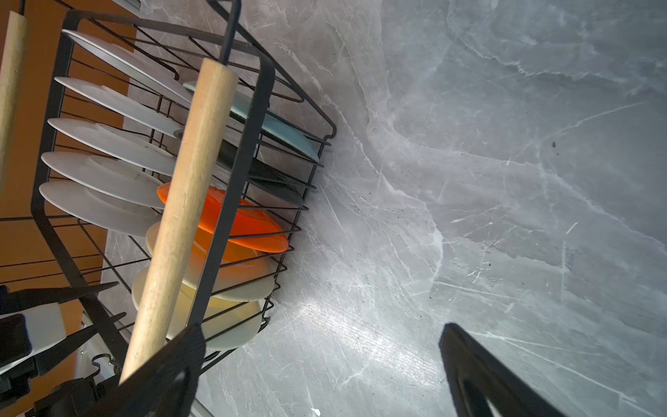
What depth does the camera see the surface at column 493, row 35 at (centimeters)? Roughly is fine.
Around 23 centimeters.
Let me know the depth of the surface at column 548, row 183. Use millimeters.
It's roughly 209 millimeters from the lens.
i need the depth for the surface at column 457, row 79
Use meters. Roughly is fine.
Depth: 0.25 meters.
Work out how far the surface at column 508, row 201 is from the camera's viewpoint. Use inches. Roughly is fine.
The camera is 9 inches from the surface at column 508, row 201.
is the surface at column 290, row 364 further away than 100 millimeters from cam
yes
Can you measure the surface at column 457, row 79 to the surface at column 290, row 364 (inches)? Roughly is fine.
The distance is about 15 inches.
